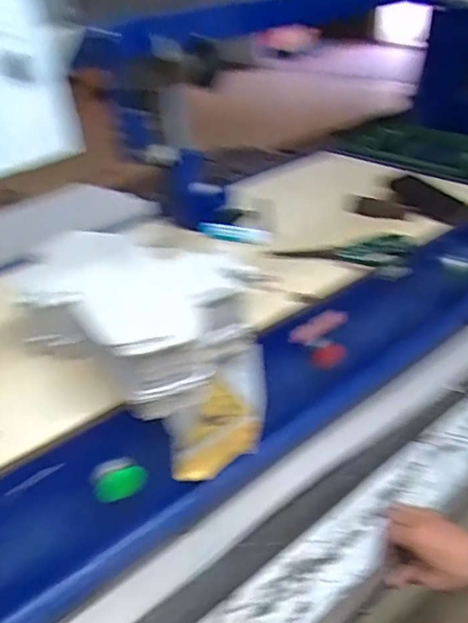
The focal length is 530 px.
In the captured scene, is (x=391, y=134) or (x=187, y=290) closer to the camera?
(x=187, y=290)

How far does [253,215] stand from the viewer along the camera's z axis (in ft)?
3.216

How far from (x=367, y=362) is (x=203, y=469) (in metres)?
0.338

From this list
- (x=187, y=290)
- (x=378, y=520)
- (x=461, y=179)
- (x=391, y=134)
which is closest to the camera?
(x=187, y=290)

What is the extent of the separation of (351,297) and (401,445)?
0.899 ft

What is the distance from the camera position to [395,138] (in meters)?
1.256

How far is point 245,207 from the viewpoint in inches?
39.72

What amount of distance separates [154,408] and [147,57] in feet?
1.718

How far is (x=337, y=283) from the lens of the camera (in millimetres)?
753

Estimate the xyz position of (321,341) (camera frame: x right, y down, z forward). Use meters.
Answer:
(0.121, 0.042, 0.732)

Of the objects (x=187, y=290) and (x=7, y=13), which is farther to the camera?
(x=7, y=13)

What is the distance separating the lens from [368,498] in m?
0.775

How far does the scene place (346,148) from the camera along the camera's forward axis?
46.72 inches

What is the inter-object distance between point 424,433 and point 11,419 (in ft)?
2.075

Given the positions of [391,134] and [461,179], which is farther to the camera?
[391,134]

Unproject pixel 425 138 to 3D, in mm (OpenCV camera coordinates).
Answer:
(462, -417, 1292)

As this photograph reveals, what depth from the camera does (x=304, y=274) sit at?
2.567ft

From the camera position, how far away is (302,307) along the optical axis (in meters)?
0.711

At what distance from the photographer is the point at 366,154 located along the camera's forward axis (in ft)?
3.906

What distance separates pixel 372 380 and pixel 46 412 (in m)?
0.551

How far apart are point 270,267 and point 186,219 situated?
271 mm

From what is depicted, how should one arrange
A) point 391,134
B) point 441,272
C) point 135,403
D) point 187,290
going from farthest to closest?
point 391,134, point 441,272, point 187,290, point 135,403

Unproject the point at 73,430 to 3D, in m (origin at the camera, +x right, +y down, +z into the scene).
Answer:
(-0.159, 0.118, 0.519)
